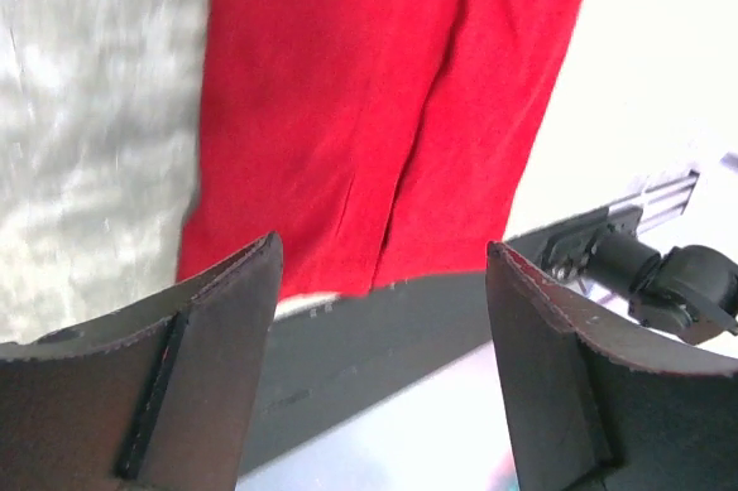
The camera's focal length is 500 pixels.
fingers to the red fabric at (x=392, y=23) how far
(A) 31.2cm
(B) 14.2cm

(B)

